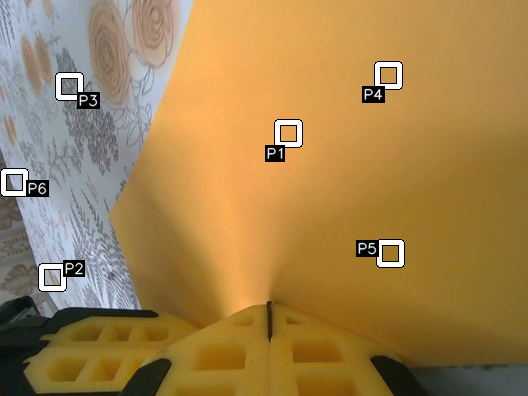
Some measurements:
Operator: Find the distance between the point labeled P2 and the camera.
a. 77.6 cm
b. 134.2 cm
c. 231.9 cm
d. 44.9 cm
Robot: d.
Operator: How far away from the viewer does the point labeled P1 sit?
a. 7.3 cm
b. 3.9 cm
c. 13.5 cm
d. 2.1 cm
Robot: a.
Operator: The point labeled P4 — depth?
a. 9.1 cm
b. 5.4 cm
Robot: b.
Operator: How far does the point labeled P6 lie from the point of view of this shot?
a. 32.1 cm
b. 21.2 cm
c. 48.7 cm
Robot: c.
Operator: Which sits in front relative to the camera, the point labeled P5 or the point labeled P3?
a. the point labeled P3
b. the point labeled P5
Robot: b.
